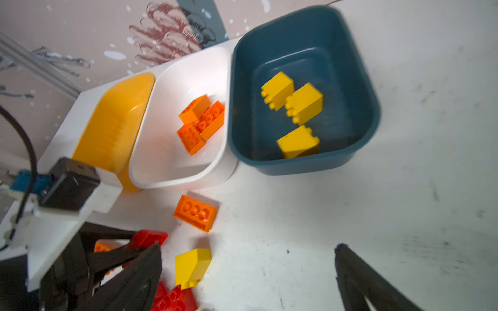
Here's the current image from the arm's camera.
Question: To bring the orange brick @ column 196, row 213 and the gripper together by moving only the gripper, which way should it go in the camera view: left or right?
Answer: left

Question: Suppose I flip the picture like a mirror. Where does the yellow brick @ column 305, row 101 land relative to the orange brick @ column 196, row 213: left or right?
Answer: left

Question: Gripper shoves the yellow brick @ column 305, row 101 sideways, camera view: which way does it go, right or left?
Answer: right

